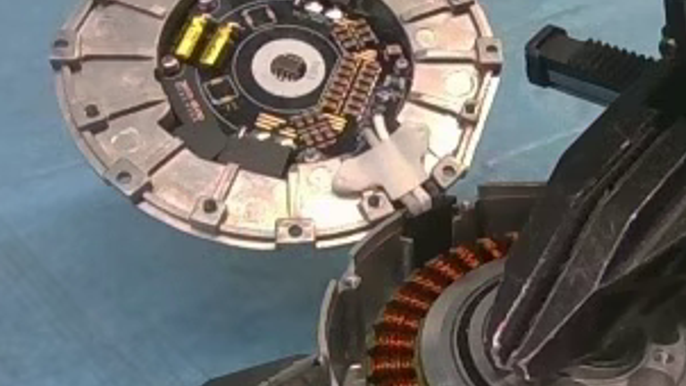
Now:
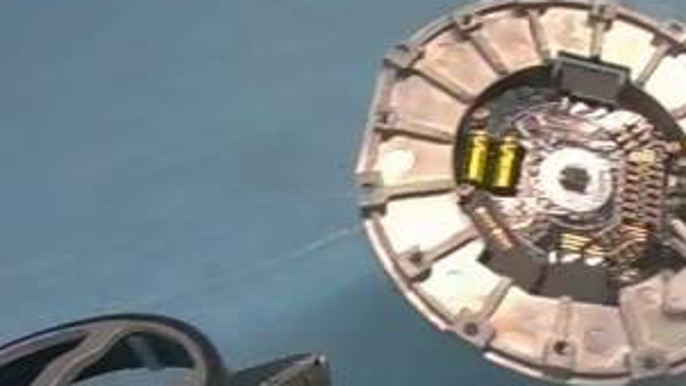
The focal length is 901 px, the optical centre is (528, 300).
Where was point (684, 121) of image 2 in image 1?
[409, 25]
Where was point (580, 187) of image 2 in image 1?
[289, 74]
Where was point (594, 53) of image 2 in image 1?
out of view
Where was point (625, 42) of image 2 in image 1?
out of view
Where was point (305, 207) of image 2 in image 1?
hidden
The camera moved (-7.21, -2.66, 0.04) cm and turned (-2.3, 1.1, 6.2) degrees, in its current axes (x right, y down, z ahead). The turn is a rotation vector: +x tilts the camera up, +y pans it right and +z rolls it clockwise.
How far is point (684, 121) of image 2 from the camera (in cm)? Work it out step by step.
In image 1: (409, 25)
Lens distortion: small
Corrected for the turn = (409, 25) rotated by (2.3, -1.1, -6.2) degrees = (358, 0)
Shift in x = 358 - 684 = -326 px
Pixels from centre = 358 - 528 = -170 px
Depth = (focal length * move right - pixels from centre * move ahead) / shift = (901 * (-7.21) - (-170) * 0.04) / (-326) = (-6496.21 - (-6.8)) / (-326) = -6489.41 / (-326) = 19.9 cm
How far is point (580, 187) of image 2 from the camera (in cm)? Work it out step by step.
In image 1: (289, 74)
Lens distortion: small
Corrected for the turn = (289, 74) rotated by (2.3, -1.1, -6.2) degrees = (242, 62)
Shift in x = 242 - 580 = -338 px
Pixels from centre = 242 - 528 = -286 px
Depth = (focal length * move right - pixels from centre * move ahead) / shift = (901 * (-7.21) - (-286) * 0.04) / (-338) = (-6496.21 - (-11.44)) / (-338) = -6484.77 / (-338) = 19.2 cm
